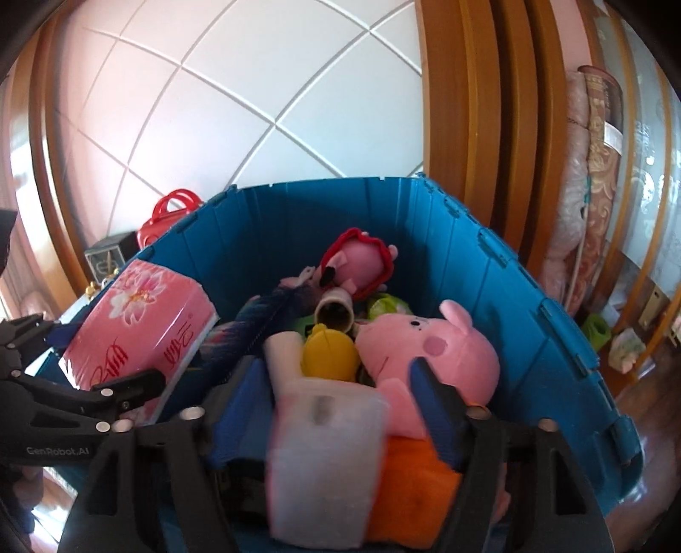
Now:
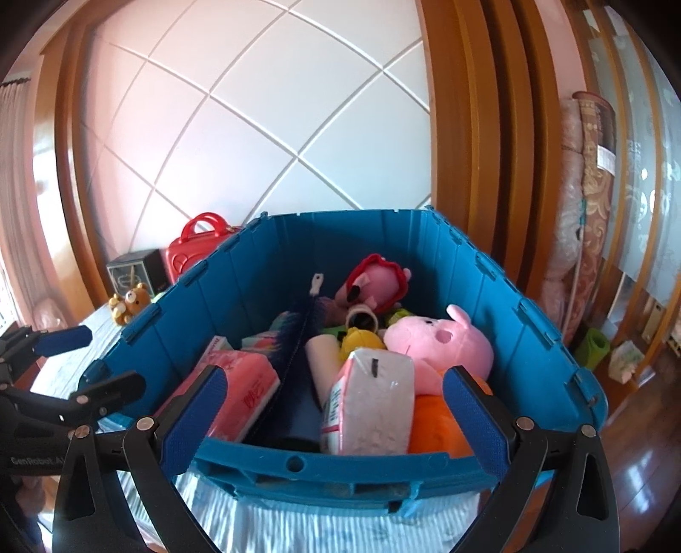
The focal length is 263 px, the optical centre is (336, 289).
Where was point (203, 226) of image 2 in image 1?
[177, 204]
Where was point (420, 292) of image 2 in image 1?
[408, 273]
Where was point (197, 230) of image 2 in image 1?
[170, 208]
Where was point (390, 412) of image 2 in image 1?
[344, 476]
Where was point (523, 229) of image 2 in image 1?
[524, 203]
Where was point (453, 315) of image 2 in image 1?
[449, 316]
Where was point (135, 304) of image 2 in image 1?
hidden
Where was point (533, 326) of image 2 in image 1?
[560, 341]
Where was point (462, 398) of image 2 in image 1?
on the gripper
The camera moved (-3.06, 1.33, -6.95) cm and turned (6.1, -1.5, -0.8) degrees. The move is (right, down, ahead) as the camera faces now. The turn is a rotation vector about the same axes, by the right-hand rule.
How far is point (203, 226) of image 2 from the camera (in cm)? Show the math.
Match in image 1: (177, 204)
Lens distortion: too large to triangulate
Depth by eye ≈ 85.8 cm
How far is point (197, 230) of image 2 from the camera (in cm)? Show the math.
Match in image 1: (170, 208)
Lens distortion: too large to triangulate
Depth by eye ≈ 86.8 cm
